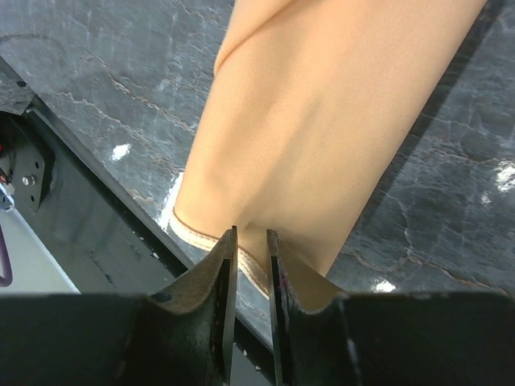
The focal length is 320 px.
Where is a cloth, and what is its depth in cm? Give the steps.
Position in the image: (324, 84)
Opposite edges: (218, 55), (392, 157)
Span in the image = √((392 − 218)² + (157 − 55)²) = 202 px
True span ≈ 8.7 cm
Distance = focal length × true span / span in the image = 320 × 8.7 / 202 = 13.8 cm
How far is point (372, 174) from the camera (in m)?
0.126
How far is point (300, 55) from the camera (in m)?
0.127
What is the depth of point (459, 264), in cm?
12.2
